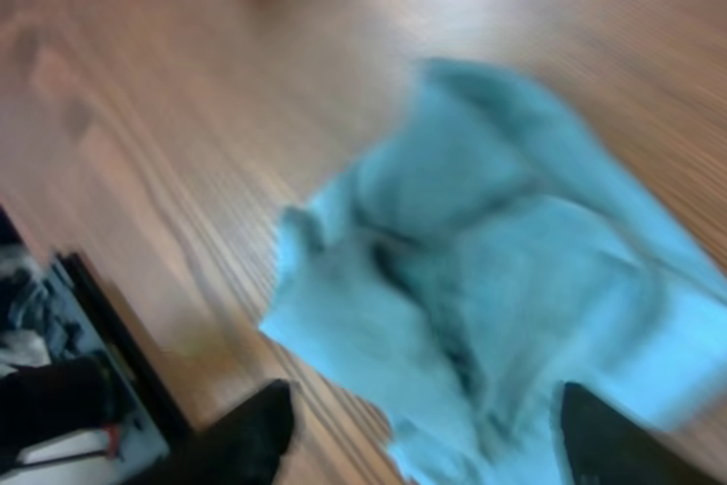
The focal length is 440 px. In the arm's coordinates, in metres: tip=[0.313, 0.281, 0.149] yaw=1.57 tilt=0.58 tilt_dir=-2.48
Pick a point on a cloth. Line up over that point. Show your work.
Cloth: pixel (494, 275)
Where the gripper would land: (531, 312)
Error right in the image ≈ -0.019 m
Error up in the image ≈ 0.019 m
Image right, in the arm's axes = (cos(yaw), sin(yaw)) = (cos(1.57), sin(1.57)) = (0.001, 1.000)
Image up, in the arm's axes = (-sin(yaw), cos(yaw)) = (-1.000, 0.001)
Move = error right × image right + error up × image up = -0.019 × (0.001, 1.000) + 0.019 × (-1.000, 0.001) = (-0.019, -0.019) m
New position = tip + move = (0.313, 0.281) + (-0.019, -0.019) = (0.294, 0.262) m
Length of the move = √((-0.019)² + (-0.019)²) = 0.027 m
Lined up already (within 0.02 m)? 0.027 ≥ 0.02, so no
